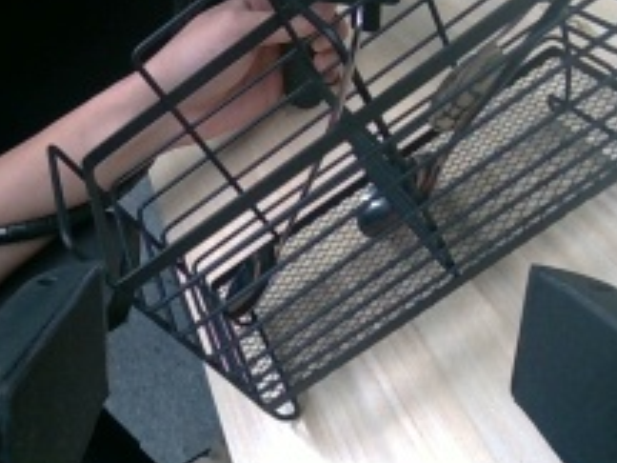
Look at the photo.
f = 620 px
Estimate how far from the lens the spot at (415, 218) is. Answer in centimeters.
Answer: approx. 25.5 cm
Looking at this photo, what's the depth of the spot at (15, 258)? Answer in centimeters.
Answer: approx. 36.2 cm
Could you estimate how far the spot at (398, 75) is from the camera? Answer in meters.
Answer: approx. 0.393 m
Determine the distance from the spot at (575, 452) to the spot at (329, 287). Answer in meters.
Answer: approx. 0.229 m
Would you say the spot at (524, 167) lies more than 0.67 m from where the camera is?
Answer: no
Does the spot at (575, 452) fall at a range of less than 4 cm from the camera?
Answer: no
